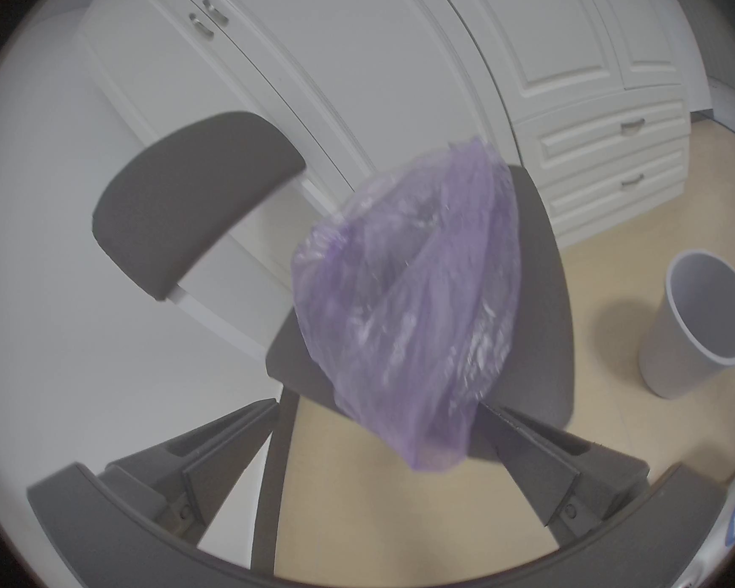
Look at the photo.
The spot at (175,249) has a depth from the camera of 9.6 in.
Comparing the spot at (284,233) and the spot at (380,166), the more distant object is the spot at (284,233).
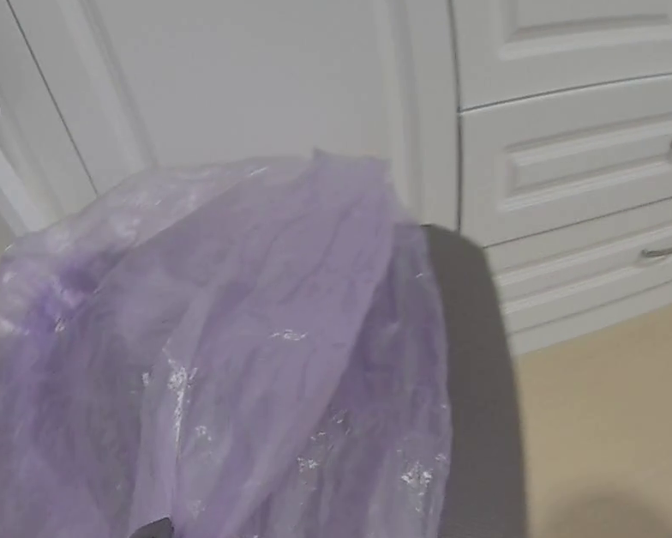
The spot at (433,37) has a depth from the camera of 17.1 in.
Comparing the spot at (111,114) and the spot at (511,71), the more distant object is the spot at (511,71).
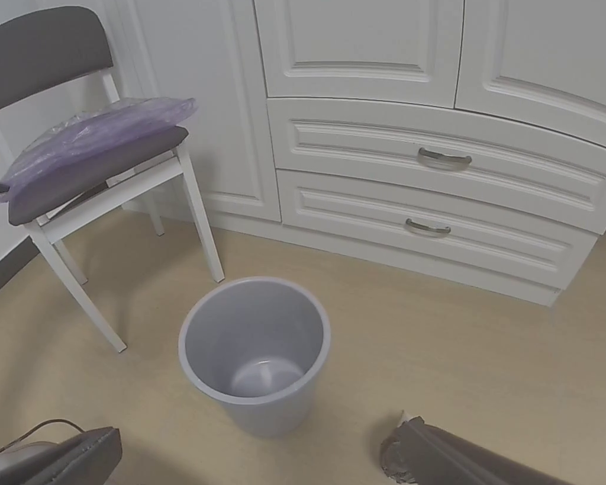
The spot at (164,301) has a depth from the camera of 31.4 in.
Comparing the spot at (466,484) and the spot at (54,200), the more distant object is the spot at (54,200).
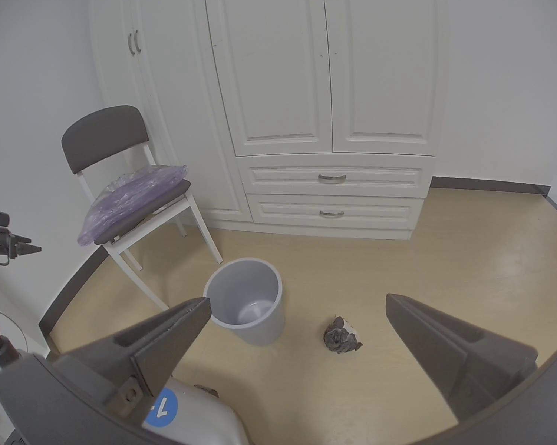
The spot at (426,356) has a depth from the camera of 2.2 in.
